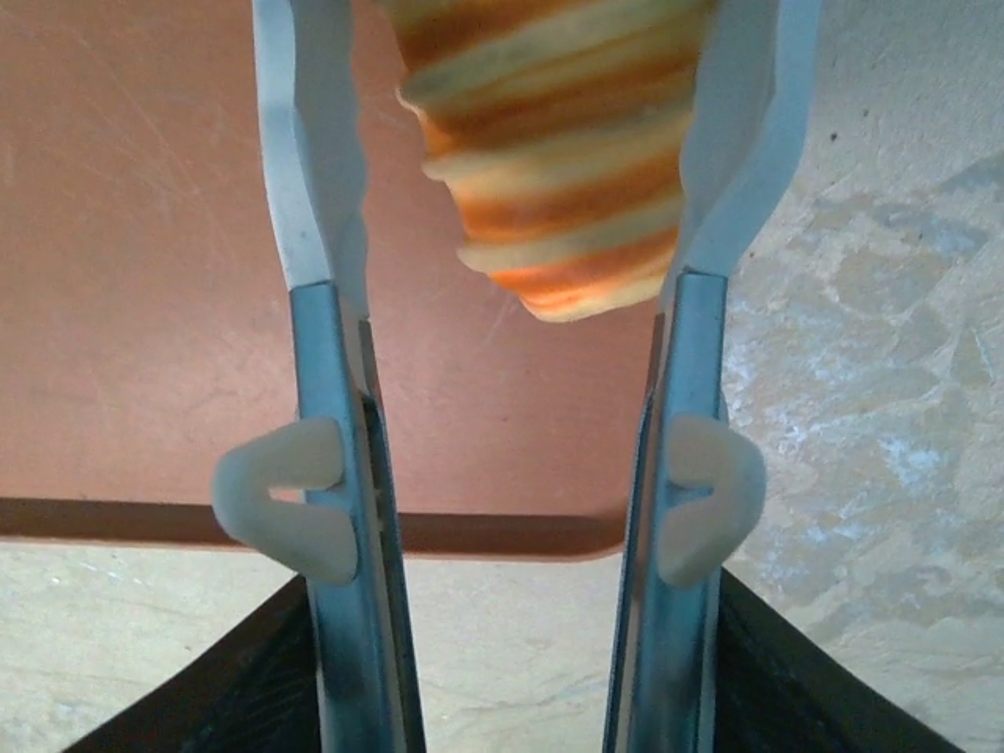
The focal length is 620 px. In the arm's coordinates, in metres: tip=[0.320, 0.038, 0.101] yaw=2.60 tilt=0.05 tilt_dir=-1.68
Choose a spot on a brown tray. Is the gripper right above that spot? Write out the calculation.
Brown tray: at (148, 361)
Going straight down, the gripper lands at: (518, 354)
Error right in the image ≈ -0.111 m
Error up in the image ≈ -0.002 m
Image right, in the arm's axes = (cos(yaw), sin(yaw)) = (cos(2.60), sin(2.60)) = (-0.857, 0.516)
Image up, in the arm's axes = (-sin(yaw), cos(yaw)) = (-0.516, -0.857)
Move = error right × image right + error up × image up = -0.111 × (-0.857, 0.516) + (-0.002) × (-0.516, -0.857) = (0.096, -0.056) m
Goal = tip + move = (0.320, 0.038) + (0.096, -0.056) = (0.416, -0.018) m
Length of the move = √(0.096² + (-0.056)²) = 0.111 m
Lined up (within 0.02 m)? 0.111 ≥ 0.02, so no
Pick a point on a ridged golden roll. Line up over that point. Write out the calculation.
Ridged golden roll: at (552, 105)
Going straight down, the gripper lands at: (518, 354)
Error right in the image ≈ 0.008 m
Error up in the image ≈ 0.067 m
Image right, in the arm's axes = (cos(yaw), sin(yaw)) = (cos(2.60), sin(2.60)) = (-0.857, 0.516)
Image up, in the arm's axes = (-sin(yaw), cos(yaw)) = (-0.516, -0.857)
Move = error right × image right + error up × image up = 0.008 × (-0.857, 0.516) + 0.067 × (-0.516, -0.857) = (-0.041, -0.053) m
Goal = tip + move = (0.320, 0.038) + (-0.041, -0.053) = (0.279, -0.015) m
Length of the move = √((-0.041)² + (-0.053)²) = 0.067 m
Already lined up (within 0.02 m)? 0.067 ≥ 0.02, so no
